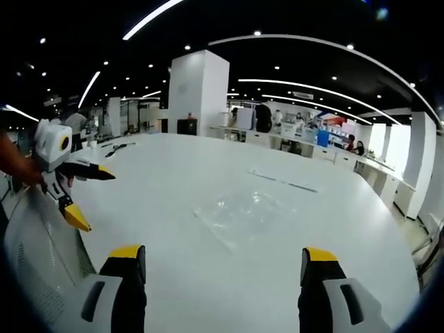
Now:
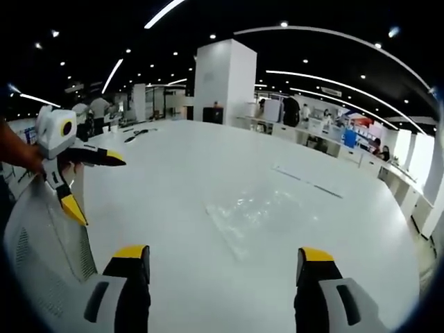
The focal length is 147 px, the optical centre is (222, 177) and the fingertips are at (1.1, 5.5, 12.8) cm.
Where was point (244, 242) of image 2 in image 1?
[233, 237]
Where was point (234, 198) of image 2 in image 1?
[217, 200]
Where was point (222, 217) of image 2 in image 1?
[209, 218]
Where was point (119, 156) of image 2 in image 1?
[108, 170]
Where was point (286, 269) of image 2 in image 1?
[277, 260]
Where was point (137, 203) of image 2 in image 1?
[128, 212]
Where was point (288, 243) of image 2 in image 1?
[274, 236]
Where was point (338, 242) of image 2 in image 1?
[321, 232]
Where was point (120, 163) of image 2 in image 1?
[110, 177]
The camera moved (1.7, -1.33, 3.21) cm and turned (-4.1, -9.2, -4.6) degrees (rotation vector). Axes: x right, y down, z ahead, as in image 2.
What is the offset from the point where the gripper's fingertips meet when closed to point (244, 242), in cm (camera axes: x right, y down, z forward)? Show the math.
Same point in image 1: (233, 237)
Lens distortion: too large to triangulate
Depth by eye ≈ 23.5 cm
Right of the camera ≈ 3.9 cm
Down from the camera ≈ 11.3 cm
From the fingertips = (right, down, depth) - fingertips = (3.9, 11.3, 23.5) - (1.1, 5.5, 12.8) = (2.8, 5.8, 10.7) cm
Between the fingers? no
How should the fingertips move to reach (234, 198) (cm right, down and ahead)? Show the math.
Same point in image 1: (217, 200)
Lens distortion: small
With the camera's turn undone = (217, 200) rotated by (4.1, 9.2, 4.6) degrees = (239, 190)
Parallax in y = 190 - 198 = -8 px, too small to triangulate
Depth by eye ≈ 35.0 cm
Right of the camera = (x - centre x) * depth / focal length = (234 - 222) * 35.0 / 147 = 2.9 cm
Down from the camera = (y - centre y) * depth / focal length = (198 - 177) * 35.0 / 147 = 5.0 cm
From the fingertips = (right, down, depth) - fingertips = (2.9, 5.0, 35.0) - (1.1, 5.5, 12.8) = (1.8, -0.5, 22.2) cm
Between the fingers? no
